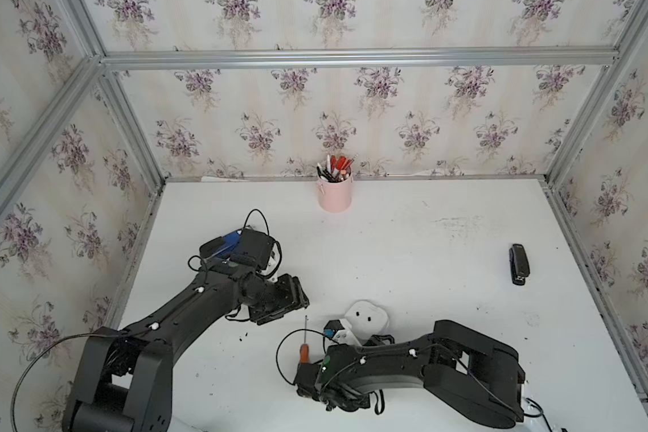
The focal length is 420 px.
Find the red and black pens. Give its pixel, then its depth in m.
(336, 169), 1.111 m
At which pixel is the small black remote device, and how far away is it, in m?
(519, 266), 0.996 m
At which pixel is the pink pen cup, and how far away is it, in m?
(333, 197), 1.140 m
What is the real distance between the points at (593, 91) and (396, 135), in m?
0.503
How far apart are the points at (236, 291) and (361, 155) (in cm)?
67.1
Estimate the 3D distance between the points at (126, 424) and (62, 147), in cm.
67.0
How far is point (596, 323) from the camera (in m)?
0.963
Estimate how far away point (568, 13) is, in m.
0.921
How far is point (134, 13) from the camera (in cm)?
90.0
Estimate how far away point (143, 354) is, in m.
0.443
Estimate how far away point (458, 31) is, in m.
0.953
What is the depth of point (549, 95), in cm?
107.8
